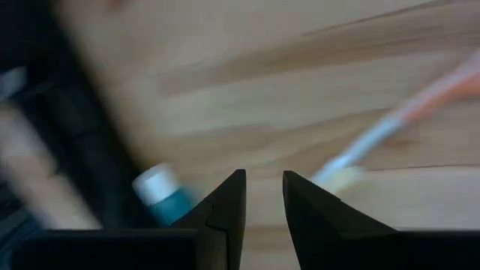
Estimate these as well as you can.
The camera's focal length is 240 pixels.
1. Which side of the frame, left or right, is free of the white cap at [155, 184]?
right
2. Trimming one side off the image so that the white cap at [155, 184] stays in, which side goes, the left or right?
right
